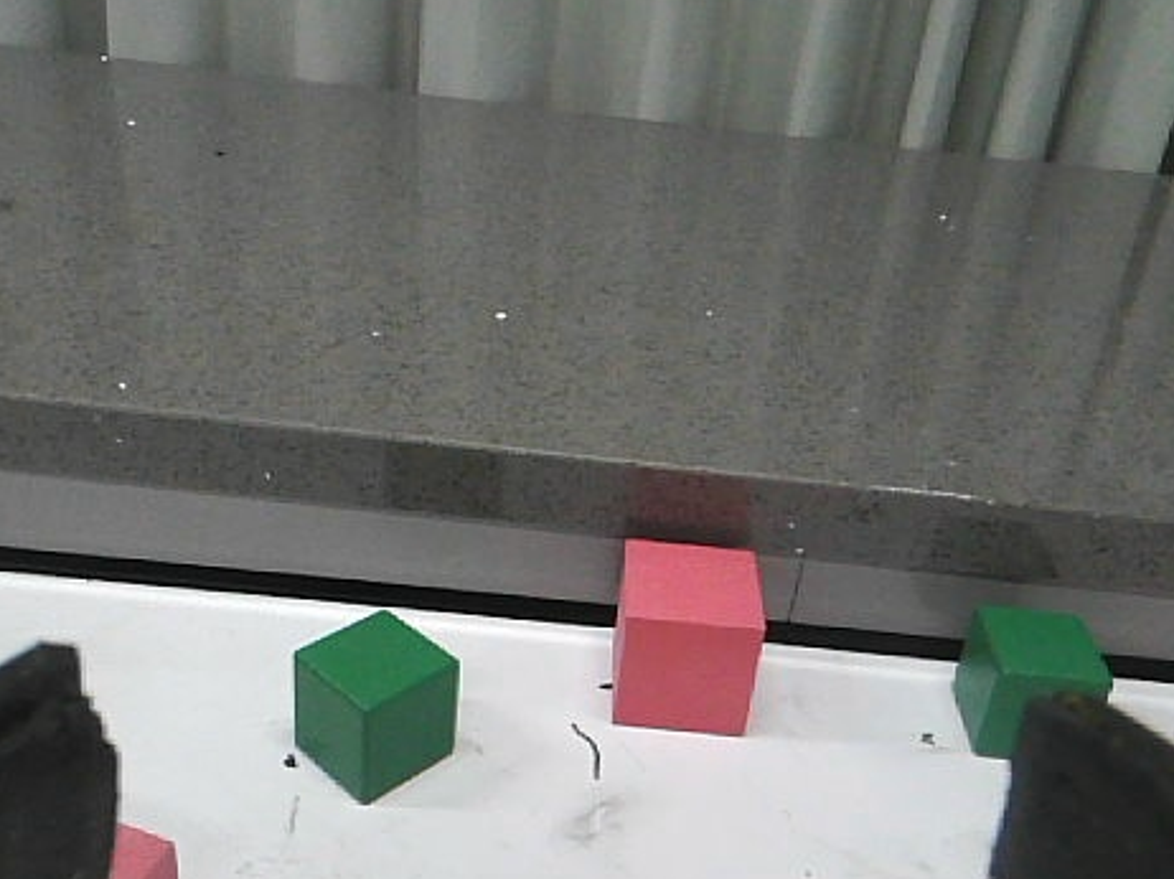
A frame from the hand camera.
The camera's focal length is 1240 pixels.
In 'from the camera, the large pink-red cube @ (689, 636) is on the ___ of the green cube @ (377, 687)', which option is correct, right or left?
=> right
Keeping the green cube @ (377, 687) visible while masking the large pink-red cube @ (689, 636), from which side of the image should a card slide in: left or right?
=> right
